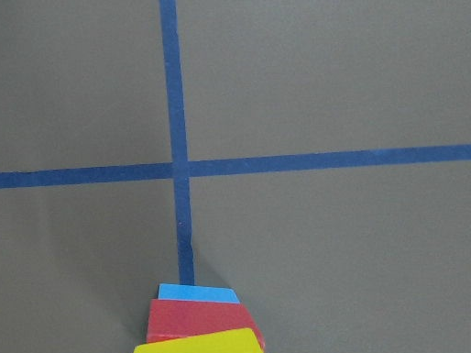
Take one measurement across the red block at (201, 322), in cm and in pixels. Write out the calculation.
Actual span ≈ 5.2 cm
Edges: (148, 320), (255, 325)
Apparent span = √((255 - 148)² + (325 - 320)²) = 107 px
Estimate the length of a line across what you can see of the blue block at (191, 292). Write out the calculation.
Actual span ≈ 4.7 cm
Edges: (159, 291), (236, 295)
Apparent span = √((236 - 159)² + (295 - 291)²) = 77 px
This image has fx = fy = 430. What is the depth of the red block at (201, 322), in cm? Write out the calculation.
Distance = focal length × actual span / apparent span = 430 × 5.2 / 107 = 20.9 cm
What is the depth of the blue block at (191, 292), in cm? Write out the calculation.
Distance = focal length × actual span / apparent span = 430 × 4.7 / 77 = 26.2 cm
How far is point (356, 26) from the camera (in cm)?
26.0
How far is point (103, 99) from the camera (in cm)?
26.3
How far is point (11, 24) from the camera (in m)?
0.26
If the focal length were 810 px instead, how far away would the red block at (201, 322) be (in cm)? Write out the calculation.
Distance = focal length × actual span / apparent span = 810 × 5.2 / 107 = 39.4 cm
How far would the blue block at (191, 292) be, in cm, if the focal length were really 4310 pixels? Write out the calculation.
Distance = focal length × actual span / apparent span = 4310 × 4.7 / 77 = 263.1 cm
